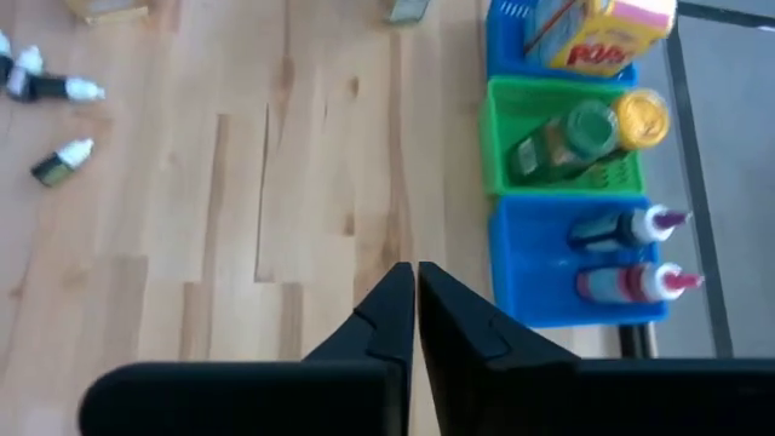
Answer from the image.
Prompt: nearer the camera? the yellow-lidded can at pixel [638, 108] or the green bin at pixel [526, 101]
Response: the yellow-lidded can

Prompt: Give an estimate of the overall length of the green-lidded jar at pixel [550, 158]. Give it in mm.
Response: 107 millimetres

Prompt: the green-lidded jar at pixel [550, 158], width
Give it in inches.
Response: 2.2 inches

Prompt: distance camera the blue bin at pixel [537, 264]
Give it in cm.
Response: 39.8 centimetres

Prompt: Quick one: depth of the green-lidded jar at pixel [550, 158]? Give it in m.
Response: 0.338 metres

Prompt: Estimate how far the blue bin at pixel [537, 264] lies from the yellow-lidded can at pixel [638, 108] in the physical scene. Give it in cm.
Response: 16.7 centimetres

